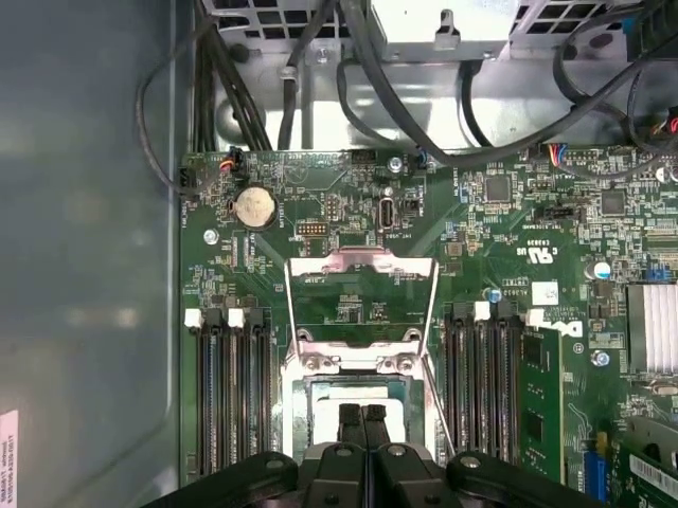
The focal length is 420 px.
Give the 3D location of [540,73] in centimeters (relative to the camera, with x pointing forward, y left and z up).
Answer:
(22.9, -11.2, 10.2)

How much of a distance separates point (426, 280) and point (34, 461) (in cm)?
16.7

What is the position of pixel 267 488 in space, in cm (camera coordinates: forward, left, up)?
(9.7, 1.6, -5.3)

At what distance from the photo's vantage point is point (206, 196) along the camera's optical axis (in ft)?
0.711

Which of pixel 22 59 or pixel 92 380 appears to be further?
pixel 92 380

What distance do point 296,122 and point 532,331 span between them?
0.530 feet

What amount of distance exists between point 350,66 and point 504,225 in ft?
0.393

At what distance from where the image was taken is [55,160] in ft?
0.414

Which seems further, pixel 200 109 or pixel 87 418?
pixel 200 109

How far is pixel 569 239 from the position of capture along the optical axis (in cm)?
21.1

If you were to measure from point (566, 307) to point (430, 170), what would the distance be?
0.096 metres

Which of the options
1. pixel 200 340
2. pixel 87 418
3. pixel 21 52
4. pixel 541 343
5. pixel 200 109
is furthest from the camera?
pixel 200 109

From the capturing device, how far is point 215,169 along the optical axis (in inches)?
8.53

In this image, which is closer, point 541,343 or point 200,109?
point 541,343

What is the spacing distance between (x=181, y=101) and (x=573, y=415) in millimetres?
257

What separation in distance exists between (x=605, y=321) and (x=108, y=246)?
22.8 cm

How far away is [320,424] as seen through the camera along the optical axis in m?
0.202

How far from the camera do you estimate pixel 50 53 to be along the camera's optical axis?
4.88 inches

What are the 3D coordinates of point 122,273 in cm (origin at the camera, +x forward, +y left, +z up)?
(16.6, 8.5, -0.6)

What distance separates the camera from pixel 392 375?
20.5cm

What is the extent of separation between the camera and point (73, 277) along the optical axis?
135 millimetres

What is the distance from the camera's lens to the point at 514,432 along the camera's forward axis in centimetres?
20.2

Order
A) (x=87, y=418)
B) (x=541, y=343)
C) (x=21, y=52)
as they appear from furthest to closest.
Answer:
(x=541, y=343) → (x=87, y=418) → (x=21, y=52)
